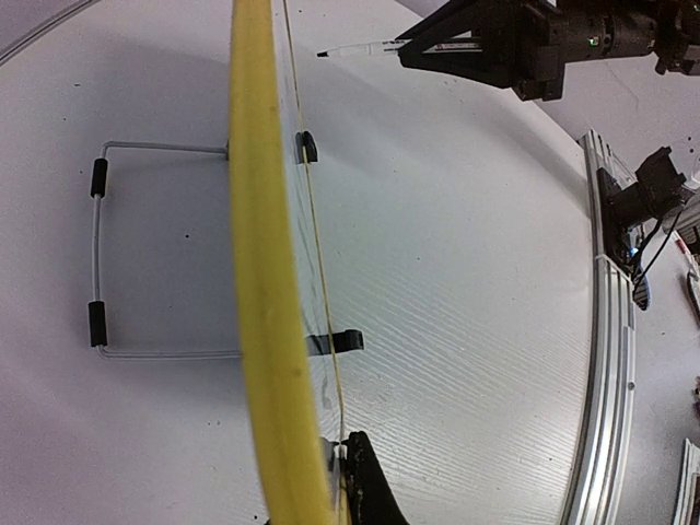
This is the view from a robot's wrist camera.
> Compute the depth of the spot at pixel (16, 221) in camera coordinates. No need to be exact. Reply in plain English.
The spot at pixel (16, 221) sits 19 centimetres from the camera.
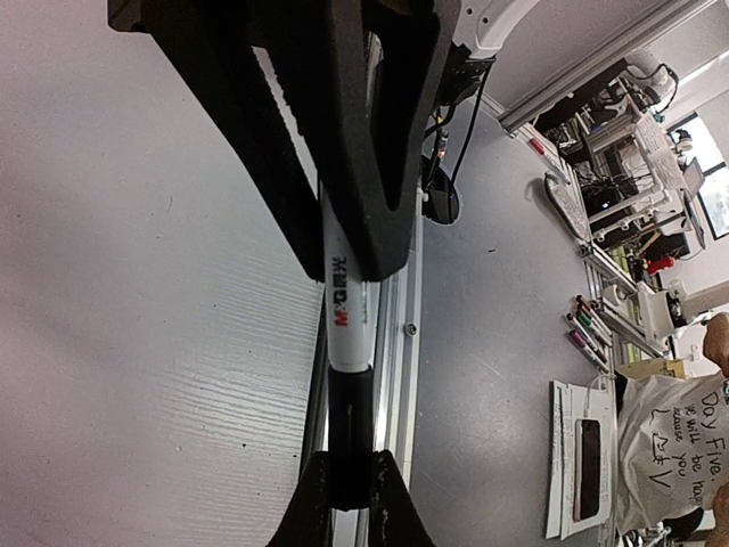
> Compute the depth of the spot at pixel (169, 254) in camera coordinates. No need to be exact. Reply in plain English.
The spot at pixel (169, 254) sits 27 centimetres from the camera.
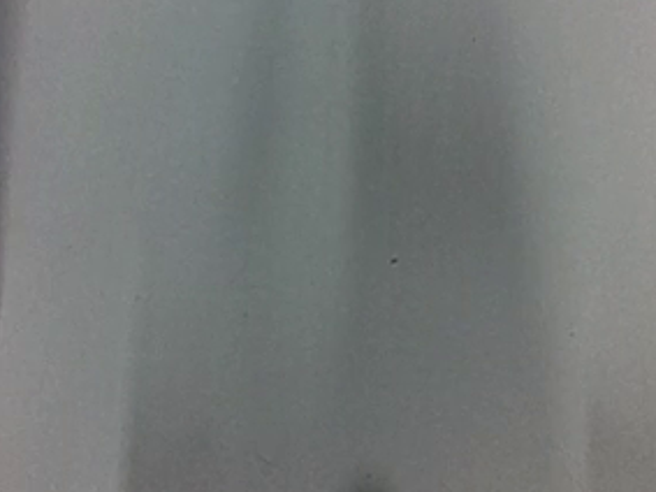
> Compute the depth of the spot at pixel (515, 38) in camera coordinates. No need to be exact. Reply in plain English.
The spot at pixel (515, 38) sits 20 centimetres from the camera.
